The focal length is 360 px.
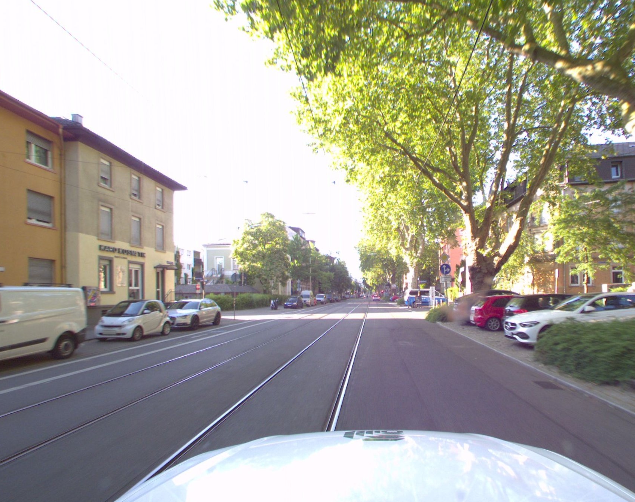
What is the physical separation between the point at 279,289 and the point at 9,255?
152ft

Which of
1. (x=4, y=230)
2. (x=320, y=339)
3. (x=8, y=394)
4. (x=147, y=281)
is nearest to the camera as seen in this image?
(x=8, y=394)

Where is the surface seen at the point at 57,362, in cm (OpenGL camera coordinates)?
(-698, -307, -1076)

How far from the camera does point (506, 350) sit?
8774mm

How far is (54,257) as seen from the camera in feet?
66.7

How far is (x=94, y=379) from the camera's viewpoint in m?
7.72

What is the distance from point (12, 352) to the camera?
9.52 m

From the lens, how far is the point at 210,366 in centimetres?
834

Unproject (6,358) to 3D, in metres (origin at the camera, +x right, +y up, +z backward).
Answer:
(-7.15, -2.54, -9.40)

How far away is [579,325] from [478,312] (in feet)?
22.7

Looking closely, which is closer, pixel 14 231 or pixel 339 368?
pixel 339 368

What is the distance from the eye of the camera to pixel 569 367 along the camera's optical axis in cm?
608

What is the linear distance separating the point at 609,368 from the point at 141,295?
26.1 m

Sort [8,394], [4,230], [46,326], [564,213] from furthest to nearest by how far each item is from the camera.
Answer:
[564,213], [4,230], [46,326], [8,394]

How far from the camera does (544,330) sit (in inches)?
299

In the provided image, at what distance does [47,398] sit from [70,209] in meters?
17.5

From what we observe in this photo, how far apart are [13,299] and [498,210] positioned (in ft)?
74.9

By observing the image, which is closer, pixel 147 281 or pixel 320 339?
pixel 320 339

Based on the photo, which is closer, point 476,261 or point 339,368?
point 339,368

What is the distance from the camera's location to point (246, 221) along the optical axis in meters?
55.1

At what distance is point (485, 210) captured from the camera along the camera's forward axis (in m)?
19.4

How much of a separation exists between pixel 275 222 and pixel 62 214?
35339mm

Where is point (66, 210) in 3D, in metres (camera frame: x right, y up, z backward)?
(-12.58, 1.87, -21.03)
